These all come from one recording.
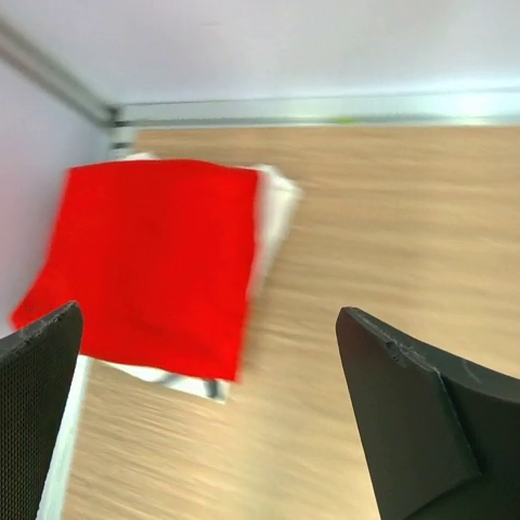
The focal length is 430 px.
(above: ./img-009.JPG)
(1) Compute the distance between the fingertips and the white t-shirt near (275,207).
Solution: Approximately 11.3 inches
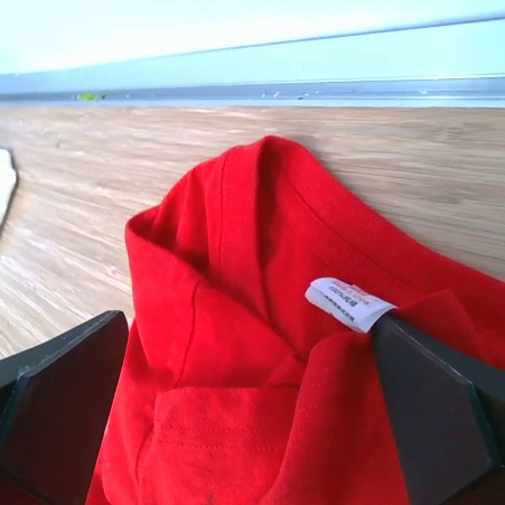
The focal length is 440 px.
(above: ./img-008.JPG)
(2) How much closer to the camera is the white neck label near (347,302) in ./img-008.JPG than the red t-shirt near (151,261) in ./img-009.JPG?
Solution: 11.1 inches
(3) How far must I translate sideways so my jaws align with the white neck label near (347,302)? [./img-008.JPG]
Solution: 1.3 inches right
